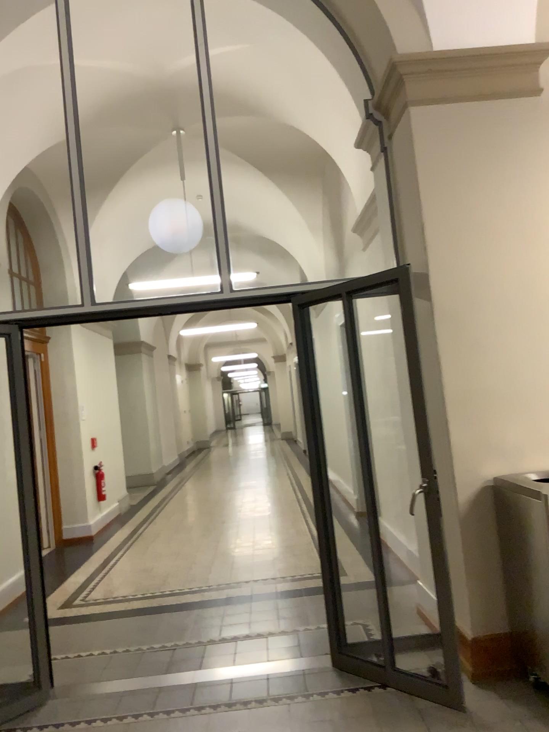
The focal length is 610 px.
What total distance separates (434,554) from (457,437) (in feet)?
2.04

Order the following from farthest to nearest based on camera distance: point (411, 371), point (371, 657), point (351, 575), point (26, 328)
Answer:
point (351, 575) > point (26, 328) > point (371, 657) > point (411, 371)

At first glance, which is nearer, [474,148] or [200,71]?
[474,148]

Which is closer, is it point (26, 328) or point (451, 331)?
point (451, 331)

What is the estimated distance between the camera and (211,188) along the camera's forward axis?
3.71m

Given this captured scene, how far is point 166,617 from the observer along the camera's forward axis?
14.4 ft

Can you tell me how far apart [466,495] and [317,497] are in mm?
842

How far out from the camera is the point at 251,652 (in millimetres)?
3680

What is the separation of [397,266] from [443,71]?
1.14 metres

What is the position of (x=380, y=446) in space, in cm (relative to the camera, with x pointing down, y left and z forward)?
(60, -72, 413)

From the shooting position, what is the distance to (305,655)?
3.57m

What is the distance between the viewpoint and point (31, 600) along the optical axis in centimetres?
344

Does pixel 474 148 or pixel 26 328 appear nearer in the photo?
pixel 474 148

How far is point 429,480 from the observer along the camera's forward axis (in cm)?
284

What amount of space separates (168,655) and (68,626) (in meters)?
1.03

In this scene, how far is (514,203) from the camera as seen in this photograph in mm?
3271

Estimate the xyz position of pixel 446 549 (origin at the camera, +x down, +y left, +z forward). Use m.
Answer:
(0.99, -0.89, 3.16)

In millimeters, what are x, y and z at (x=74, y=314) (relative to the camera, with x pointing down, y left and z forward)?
(-261, 1192, 3660)

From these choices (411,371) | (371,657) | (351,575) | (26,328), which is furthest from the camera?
(351,575)

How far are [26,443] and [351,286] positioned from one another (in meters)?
2.02

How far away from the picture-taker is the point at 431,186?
10.7 ft

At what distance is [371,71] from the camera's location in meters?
3.64

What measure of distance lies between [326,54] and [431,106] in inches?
48.2
